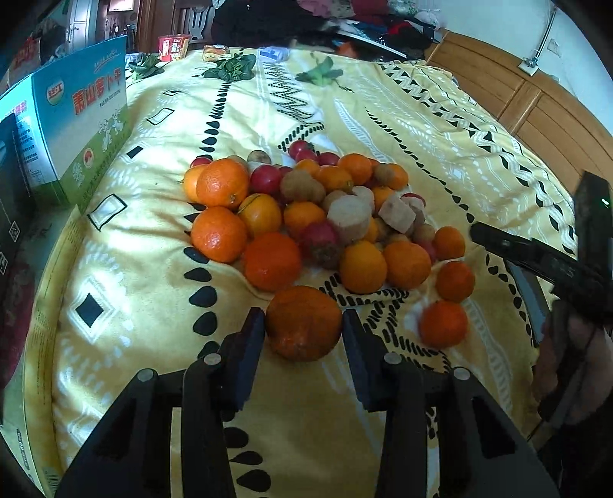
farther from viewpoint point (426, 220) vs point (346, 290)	point (426, 220)
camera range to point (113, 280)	12 centimetres
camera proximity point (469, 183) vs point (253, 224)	point (253, 224)
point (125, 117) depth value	20 centimetres
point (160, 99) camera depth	28 centimetres
